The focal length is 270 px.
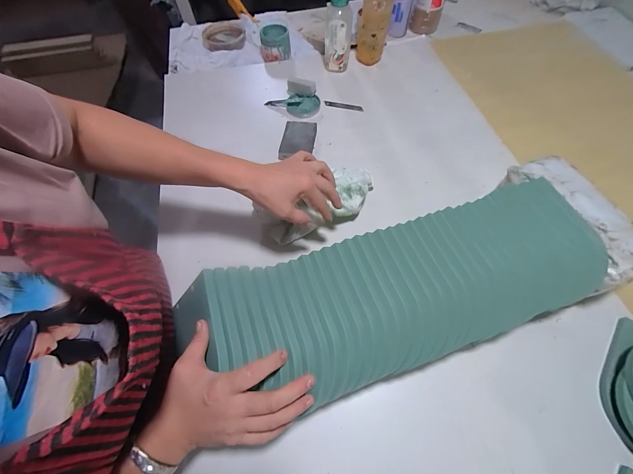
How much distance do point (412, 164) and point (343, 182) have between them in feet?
0.589

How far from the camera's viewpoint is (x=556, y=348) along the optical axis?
0.407m

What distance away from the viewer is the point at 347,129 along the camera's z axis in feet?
2.084

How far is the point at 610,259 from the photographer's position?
36.8 centimetres

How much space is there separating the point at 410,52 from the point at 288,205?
2.215ft

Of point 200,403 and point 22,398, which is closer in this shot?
point 22,398

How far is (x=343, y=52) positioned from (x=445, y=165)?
39.2cm

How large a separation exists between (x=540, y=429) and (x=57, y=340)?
1.789ft

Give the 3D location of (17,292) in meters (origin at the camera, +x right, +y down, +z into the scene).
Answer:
(-0.204, 0.038, 0.186)

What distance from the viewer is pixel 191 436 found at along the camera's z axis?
0.934 ft

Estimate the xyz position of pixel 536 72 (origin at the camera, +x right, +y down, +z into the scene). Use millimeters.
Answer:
(554, -416, 687)

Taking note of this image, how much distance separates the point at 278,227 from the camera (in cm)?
50.5

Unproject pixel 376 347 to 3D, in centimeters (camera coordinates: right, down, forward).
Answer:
(7.0, 12.9, 31.9)

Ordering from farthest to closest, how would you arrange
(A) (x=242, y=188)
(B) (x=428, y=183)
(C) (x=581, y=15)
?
(C) (x=581, y=15) → (B) (x=428, y=183) → (A) (x=242, y=188)

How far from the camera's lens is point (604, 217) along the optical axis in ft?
1.288

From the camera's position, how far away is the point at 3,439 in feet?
0.558

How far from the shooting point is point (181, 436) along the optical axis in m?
0.283

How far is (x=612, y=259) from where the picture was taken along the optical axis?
14.53 inches

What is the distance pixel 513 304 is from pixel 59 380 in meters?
0.469

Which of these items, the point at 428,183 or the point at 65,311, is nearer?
the point at 65,311

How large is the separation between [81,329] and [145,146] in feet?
0.693

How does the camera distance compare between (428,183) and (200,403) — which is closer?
(200,403)

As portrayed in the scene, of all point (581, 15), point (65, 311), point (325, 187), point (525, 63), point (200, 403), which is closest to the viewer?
point (65, 311)
